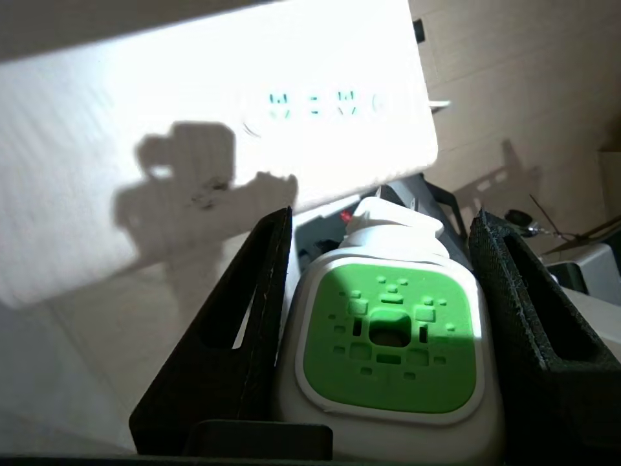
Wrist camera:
Query: I wonder if point (577, 142) is further away from the camera than point (323, 237). (yes/no)
Result: Yes
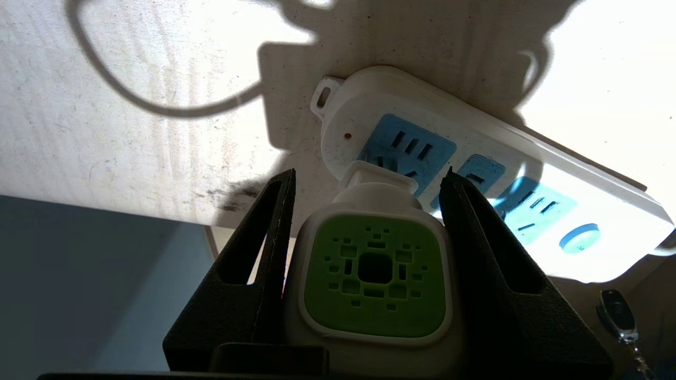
Query: I wonder if point (175, 208) is further away from the camera than point (604, 35). (yes/no)
Result: Yes
